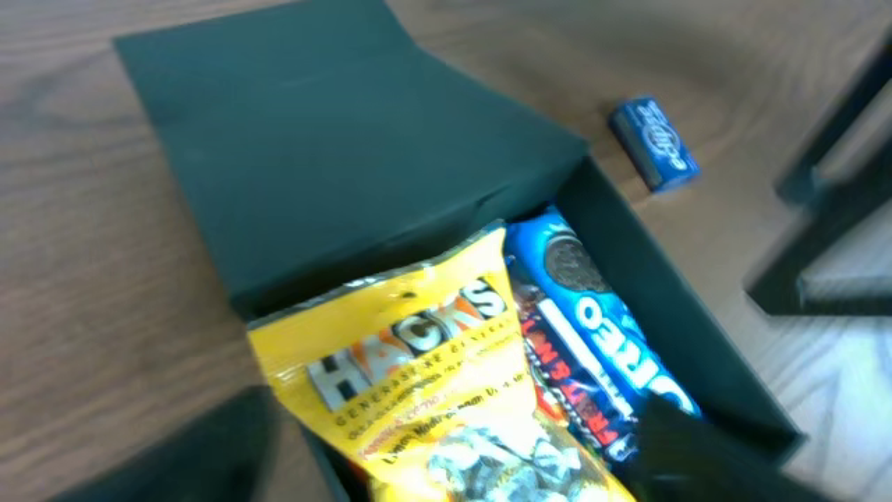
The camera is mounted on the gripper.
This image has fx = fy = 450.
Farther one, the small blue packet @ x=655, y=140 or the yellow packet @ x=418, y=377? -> the small blue packet
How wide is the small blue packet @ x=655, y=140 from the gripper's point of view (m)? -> 0.043 m
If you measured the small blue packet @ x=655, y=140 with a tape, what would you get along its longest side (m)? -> 0.080 m
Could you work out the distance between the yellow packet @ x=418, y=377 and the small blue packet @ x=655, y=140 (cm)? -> 28.4 cm
